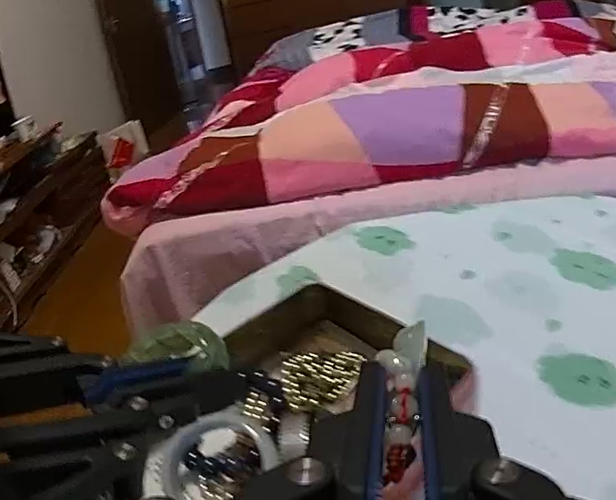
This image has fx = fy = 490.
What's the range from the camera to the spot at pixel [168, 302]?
98.7 centimetres

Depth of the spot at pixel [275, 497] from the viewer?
7.3 centimetres

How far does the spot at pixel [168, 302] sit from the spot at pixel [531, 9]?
194.4 centimetres

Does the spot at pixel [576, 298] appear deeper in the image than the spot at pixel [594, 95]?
No

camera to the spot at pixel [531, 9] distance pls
184.3 centimetres

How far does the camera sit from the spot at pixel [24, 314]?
168.4 centimetres

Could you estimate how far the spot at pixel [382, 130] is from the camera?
90.3 centimetres

